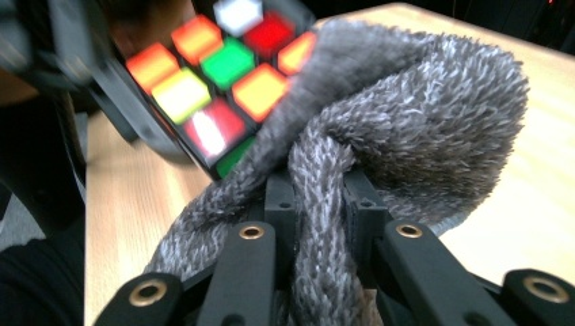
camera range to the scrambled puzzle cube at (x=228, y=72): 0.097 meters
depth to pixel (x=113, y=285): 0.194 meters
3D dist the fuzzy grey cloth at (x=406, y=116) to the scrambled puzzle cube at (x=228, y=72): 0.057 meters
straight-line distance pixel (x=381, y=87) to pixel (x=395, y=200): 0.037 meters
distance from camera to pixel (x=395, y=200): 0.096 meters
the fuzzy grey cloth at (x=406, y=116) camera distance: 0.077 meters
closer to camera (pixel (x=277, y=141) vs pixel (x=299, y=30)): pixel (x=277, y=141)
